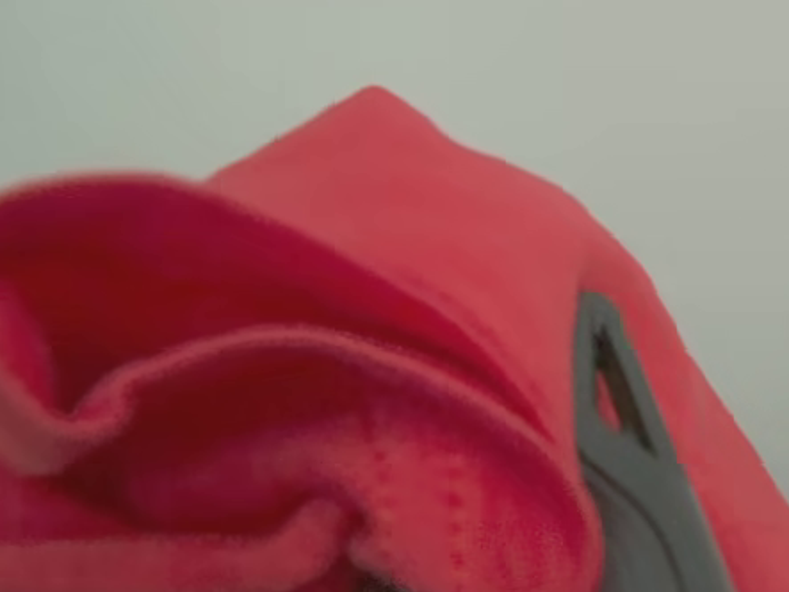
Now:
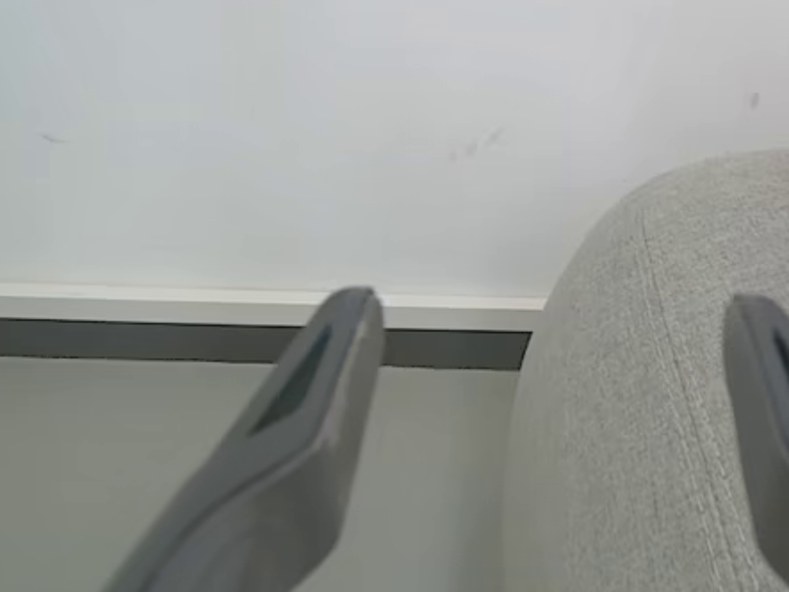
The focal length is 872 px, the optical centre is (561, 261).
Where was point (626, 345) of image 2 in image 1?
out of view
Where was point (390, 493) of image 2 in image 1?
out of view
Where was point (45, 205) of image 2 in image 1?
out of view
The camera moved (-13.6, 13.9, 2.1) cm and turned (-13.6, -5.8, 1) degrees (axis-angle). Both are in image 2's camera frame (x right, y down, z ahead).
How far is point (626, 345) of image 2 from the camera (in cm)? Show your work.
In image 1: out of view, so can't triangulate
Depth by eye ≈ 29.7 cm
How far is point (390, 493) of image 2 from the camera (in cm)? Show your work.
In image 1: out of view, so can't triangulate
Depth by eye ≈ 62.5 cm
